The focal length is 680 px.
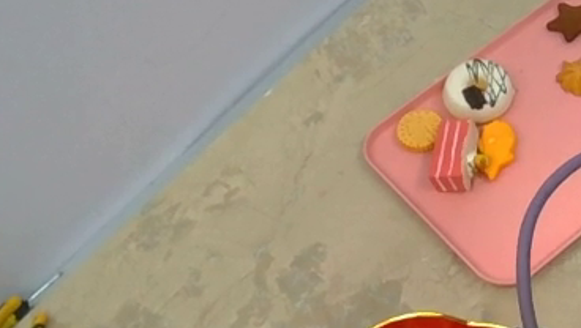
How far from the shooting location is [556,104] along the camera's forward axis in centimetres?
65.6

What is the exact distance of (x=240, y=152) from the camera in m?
0.73

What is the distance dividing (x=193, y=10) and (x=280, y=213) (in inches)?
8.58

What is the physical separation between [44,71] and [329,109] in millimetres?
278

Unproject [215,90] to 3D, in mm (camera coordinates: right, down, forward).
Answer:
(-80, -78, 762)

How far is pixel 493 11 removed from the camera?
745mm

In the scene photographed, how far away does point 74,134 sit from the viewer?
26.48 inches

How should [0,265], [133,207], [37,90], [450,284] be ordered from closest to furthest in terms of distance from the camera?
[450,284] < [37,90] < [0,265] < [133,207]

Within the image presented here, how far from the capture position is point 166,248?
0.69 m

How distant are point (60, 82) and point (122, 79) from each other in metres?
0.06

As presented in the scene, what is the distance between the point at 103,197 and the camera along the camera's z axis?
729mm

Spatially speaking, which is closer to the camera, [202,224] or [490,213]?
[490,213]

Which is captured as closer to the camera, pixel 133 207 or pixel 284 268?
pixel 284 268

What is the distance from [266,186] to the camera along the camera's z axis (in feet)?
2.29

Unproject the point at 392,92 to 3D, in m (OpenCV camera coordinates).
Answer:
(0.109, -0.075, 0.722)

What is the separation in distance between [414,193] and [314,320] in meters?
0.15

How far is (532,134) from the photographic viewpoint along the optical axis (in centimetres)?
64.6

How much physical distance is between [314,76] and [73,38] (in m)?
0.26

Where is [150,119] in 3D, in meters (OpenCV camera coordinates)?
(-0.142, -0.045, 0.725)

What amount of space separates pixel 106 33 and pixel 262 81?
191 millimetres

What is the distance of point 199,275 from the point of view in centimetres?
66.2

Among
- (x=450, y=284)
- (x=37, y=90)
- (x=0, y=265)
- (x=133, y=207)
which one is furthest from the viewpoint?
(x=133, y=207)

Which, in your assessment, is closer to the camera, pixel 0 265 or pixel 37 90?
pixel 37 90
